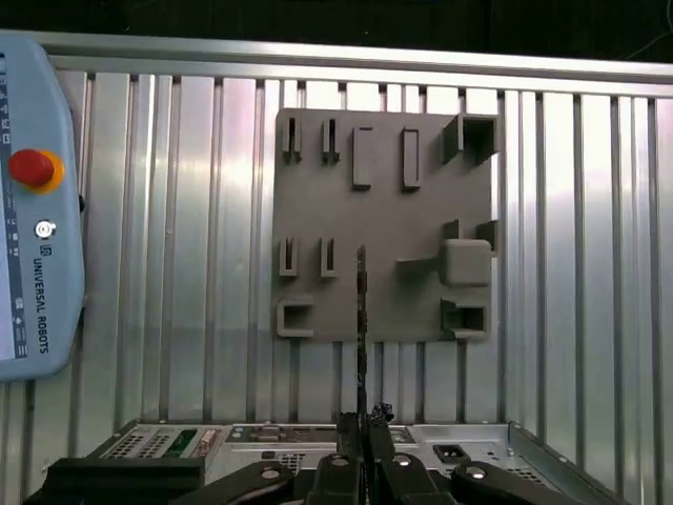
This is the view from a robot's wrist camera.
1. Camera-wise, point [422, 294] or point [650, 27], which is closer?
point [422, 294]
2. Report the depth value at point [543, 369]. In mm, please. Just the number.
401
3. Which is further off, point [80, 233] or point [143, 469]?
point [80, 233]
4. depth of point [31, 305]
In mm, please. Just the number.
345
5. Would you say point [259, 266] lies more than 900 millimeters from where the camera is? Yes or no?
No
